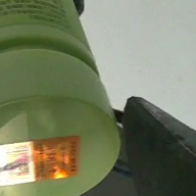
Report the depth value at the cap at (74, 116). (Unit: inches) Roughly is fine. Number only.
4
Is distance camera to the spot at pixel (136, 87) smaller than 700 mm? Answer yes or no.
Yes.
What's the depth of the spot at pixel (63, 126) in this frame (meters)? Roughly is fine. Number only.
0.11
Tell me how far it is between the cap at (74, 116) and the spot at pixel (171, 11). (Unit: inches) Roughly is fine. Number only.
11
